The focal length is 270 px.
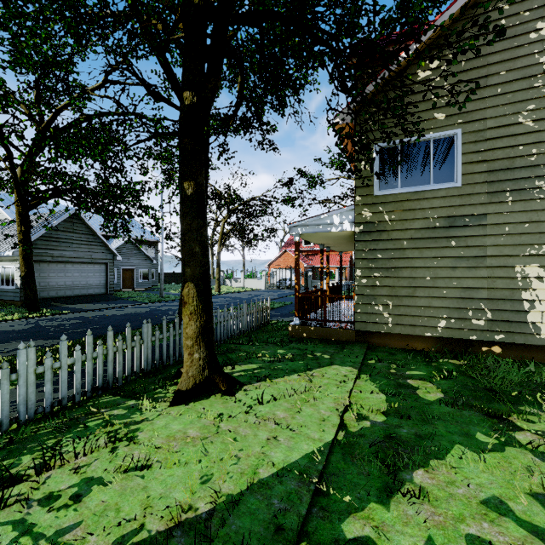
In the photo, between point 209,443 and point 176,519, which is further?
point 209,443

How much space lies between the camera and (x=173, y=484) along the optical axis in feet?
8.35

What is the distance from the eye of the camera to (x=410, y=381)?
196 inches

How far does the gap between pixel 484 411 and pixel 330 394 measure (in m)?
2.16

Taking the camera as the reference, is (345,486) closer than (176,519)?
No

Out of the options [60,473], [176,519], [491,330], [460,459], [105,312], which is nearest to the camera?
[176,519]

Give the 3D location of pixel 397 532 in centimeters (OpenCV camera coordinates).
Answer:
(96, 200, 209)

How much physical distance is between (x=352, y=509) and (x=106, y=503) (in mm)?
2097

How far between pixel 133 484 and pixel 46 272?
20.5 m

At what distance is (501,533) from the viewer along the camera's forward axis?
208cm

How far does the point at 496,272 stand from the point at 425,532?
20.4 feet

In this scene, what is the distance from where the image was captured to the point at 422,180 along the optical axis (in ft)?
23.0

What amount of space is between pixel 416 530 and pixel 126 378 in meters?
4.92

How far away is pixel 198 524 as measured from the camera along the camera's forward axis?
6.97 feet

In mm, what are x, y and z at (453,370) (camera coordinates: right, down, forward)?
(3702, 1995, 5574)

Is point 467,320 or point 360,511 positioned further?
point 467,320

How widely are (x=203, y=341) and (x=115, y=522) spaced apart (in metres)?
2.42

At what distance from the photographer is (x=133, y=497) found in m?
2.39

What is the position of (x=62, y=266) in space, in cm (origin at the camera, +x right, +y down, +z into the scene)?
(-1438, -38, 1867)

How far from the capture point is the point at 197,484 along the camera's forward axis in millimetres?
2529

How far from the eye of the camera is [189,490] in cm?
247

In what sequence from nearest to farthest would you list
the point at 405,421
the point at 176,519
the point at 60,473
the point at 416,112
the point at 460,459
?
the point at 176,519
the point at 60,473
the point at 460,459
the point at 405,421
the point at 416,112

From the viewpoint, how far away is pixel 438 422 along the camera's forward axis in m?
3.62
